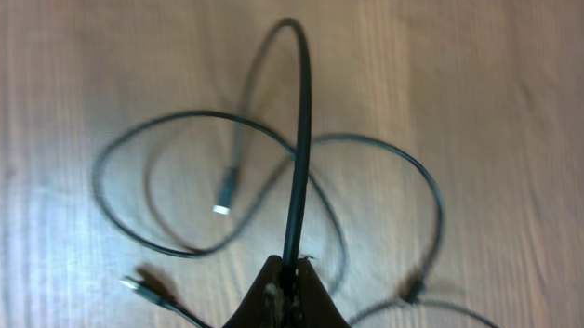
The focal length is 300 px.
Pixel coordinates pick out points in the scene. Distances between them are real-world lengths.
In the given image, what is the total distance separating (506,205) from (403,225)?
10.5 cm

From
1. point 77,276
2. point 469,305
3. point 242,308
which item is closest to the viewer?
point 242,308

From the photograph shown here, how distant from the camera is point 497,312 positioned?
28.5cm

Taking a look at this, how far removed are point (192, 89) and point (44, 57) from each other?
124 millimetres

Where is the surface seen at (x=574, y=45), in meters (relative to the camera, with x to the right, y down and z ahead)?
(0.276, -0.116, 0.294)

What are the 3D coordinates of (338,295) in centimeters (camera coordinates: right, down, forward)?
(4.1, 11.9, 27.1)

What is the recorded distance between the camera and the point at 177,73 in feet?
0.850

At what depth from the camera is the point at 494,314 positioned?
0.285 m

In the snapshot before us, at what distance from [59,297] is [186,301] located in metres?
0.104

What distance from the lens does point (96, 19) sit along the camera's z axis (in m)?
0.253

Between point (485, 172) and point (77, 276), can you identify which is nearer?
point (77, 276)

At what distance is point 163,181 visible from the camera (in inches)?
10.15

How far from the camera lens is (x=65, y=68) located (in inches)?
9.88

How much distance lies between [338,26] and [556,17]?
0.217 meters

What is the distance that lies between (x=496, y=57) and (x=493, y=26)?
29mm

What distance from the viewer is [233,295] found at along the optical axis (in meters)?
0.263

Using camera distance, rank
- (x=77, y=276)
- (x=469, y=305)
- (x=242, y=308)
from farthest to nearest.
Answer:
1. (x=469, y=305)
2. (x=77, y=276)
3. (x=242, y=308)

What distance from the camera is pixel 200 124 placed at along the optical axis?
0.261 metres

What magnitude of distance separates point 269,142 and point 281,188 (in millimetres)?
41

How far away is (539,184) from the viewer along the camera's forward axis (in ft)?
0.950

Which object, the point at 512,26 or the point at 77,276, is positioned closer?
the point at 77,276

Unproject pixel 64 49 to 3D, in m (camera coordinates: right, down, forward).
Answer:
(-0.191, -0.096, 0.251)
